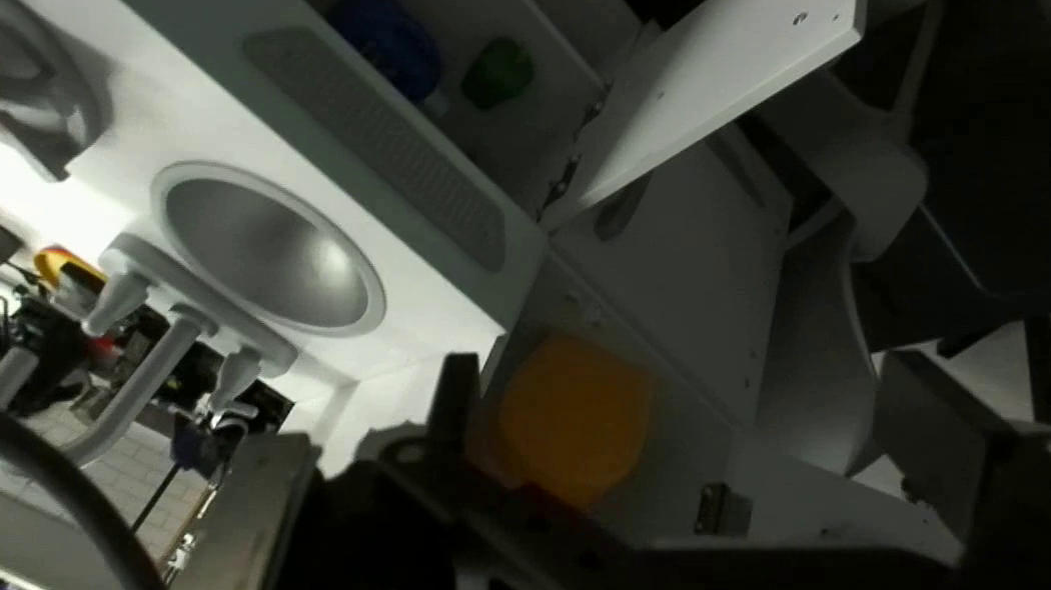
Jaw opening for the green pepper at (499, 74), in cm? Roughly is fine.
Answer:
About 6cm
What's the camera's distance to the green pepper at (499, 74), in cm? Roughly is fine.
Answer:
About 60cm
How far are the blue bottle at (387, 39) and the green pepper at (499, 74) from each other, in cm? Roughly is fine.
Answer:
About 10cm
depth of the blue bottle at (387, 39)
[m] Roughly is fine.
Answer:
About 0.60m
